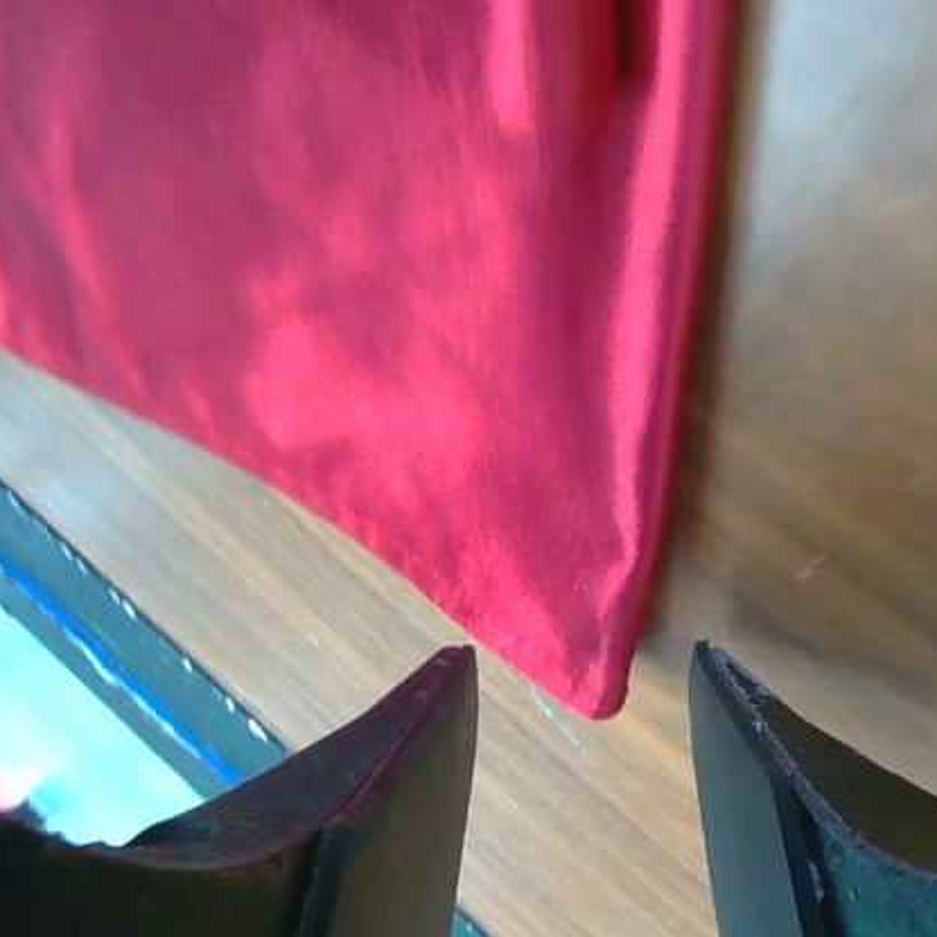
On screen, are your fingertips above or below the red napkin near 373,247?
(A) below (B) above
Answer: (A) below
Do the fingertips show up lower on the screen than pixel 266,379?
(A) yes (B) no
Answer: (A) yes
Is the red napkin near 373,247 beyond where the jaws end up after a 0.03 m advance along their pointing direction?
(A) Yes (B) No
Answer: (A) Yes
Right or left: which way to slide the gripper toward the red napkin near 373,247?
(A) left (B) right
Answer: (A) left
